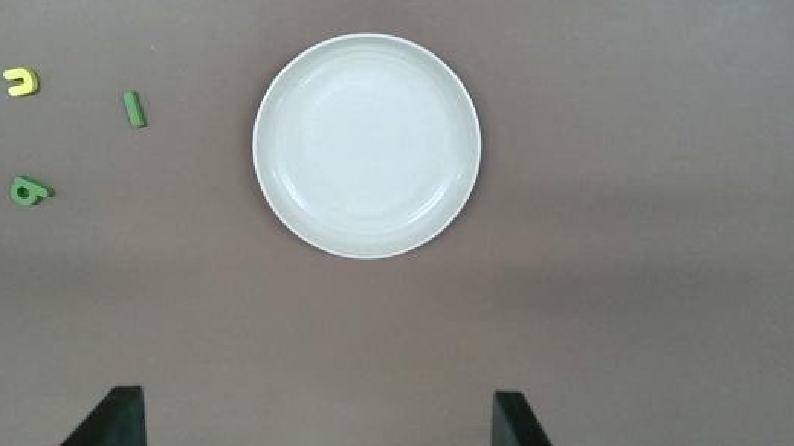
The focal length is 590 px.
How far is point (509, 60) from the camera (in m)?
0.521
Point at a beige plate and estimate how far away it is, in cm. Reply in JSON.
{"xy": [367, 145], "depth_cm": 53.5}
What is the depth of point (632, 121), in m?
0.531
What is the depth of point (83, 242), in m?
0.562
